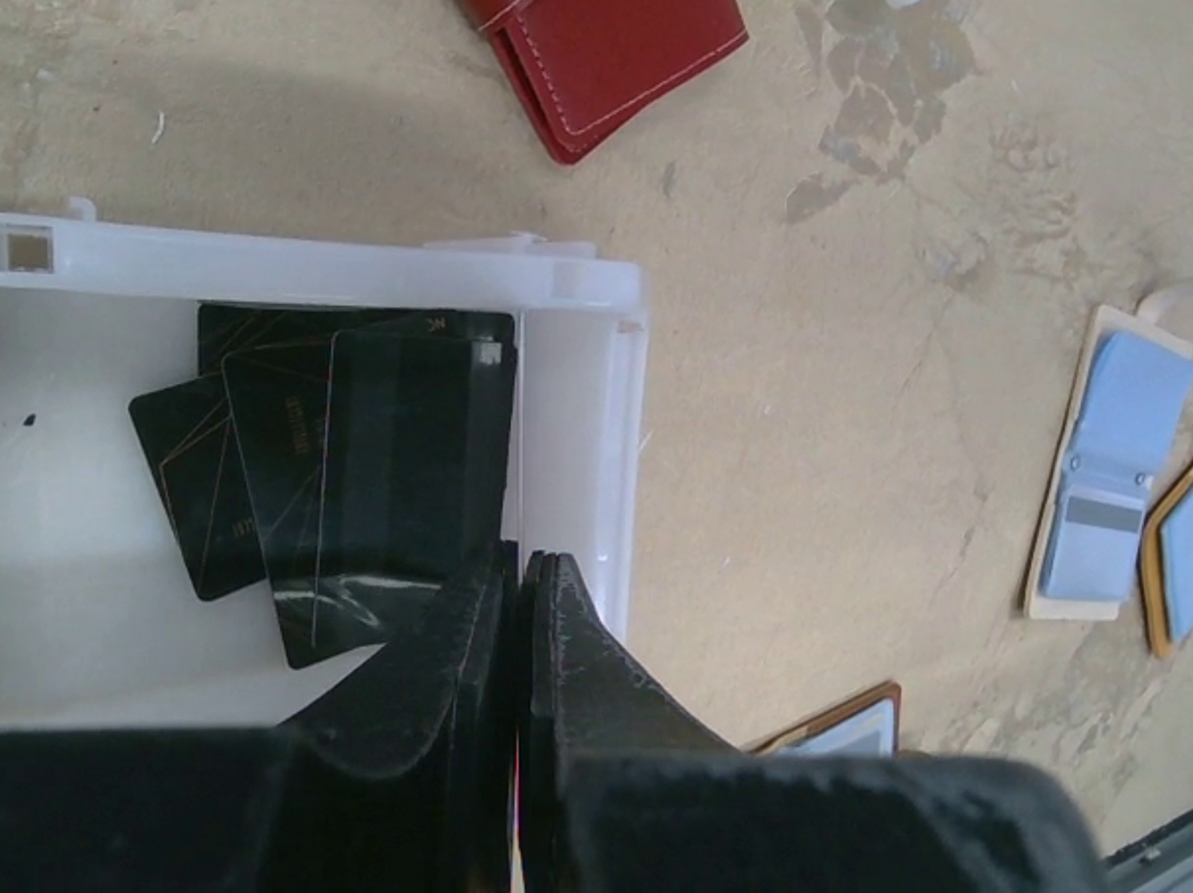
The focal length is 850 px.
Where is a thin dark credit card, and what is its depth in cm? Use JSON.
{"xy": [184, 420], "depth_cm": 19.7}
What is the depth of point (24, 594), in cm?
19.0
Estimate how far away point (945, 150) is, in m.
0.333
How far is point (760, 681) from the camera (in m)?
0.332
